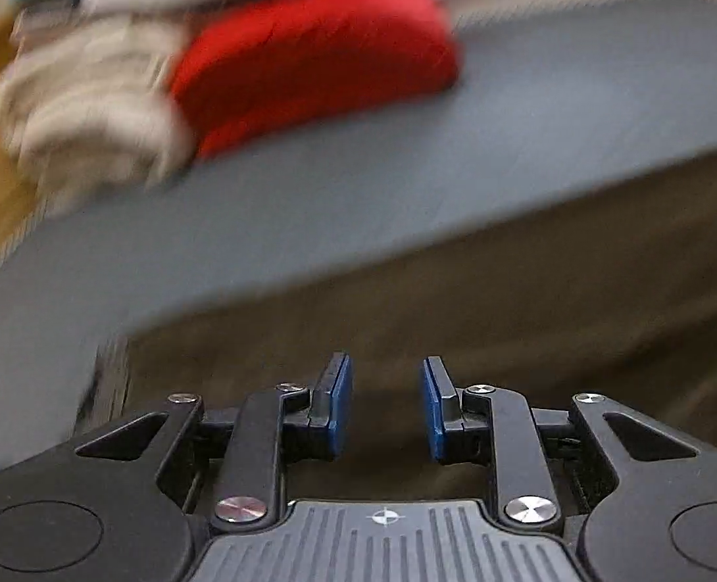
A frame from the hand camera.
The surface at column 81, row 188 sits 125.4cm from the camera.
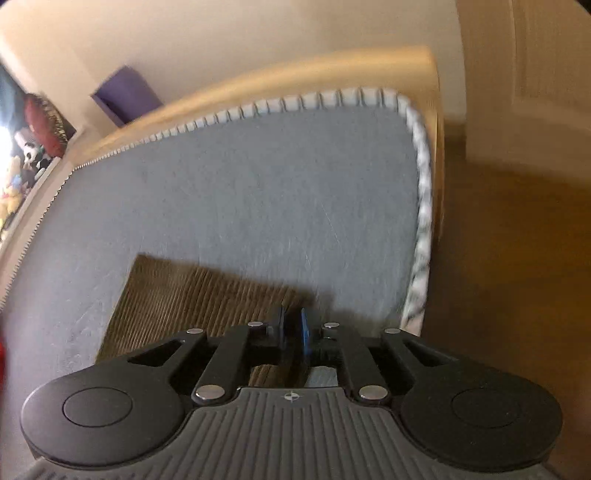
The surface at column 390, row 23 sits 55.6cm from the camera.
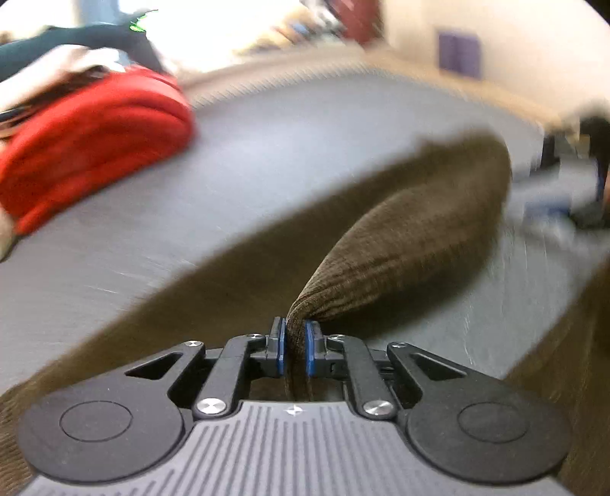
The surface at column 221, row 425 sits 5.5cm from the camera.
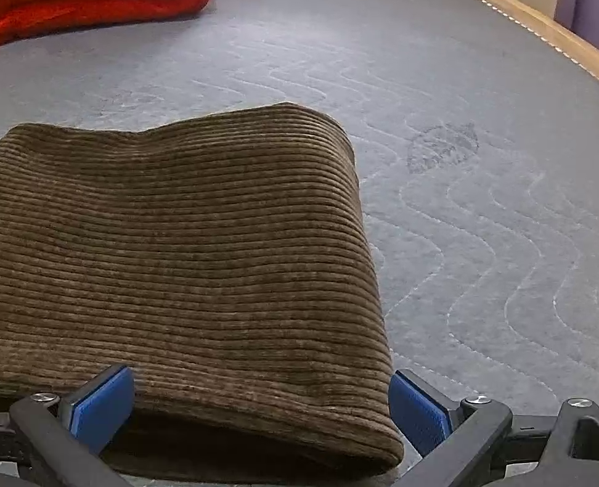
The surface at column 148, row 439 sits 23.2cm from the camera.
